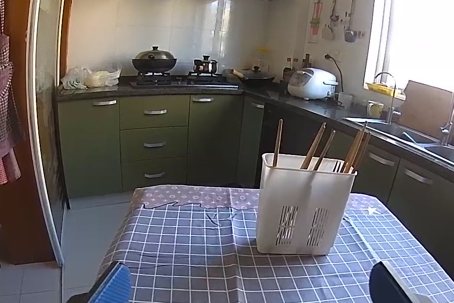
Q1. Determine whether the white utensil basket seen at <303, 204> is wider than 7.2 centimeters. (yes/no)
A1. Yes

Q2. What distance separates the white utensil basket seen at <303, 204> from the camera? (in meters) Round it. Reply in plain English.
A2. The white utensil basket seen at <303, 204> sits 0.44 meters from the camera.

